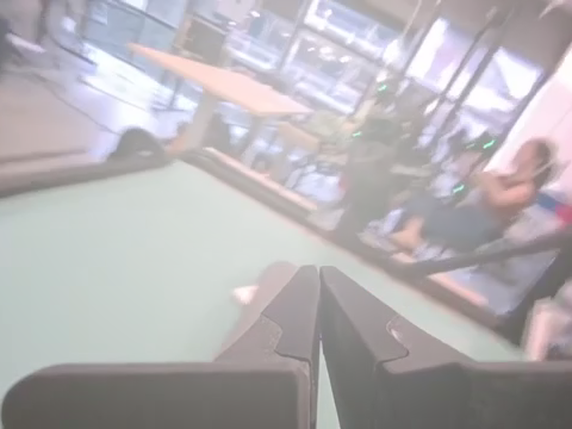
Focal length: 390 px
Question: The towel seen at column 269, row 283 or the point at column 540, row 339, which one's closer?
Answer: The towel seen at column 269, row 283.

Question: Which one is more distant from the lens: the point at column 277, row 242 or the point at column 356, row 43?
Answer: The point at column 356, row 43.

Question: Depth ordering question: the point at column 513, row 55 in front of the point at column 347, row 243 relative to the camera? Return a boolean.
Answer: False

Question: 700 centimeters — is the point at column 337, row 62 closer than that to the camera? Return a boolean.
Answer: True

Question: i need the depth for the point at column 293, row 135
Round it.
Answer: ~209 centimeters.

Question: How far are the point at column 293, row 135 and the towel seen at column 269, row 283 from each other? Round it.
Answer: ~173 centimeters.

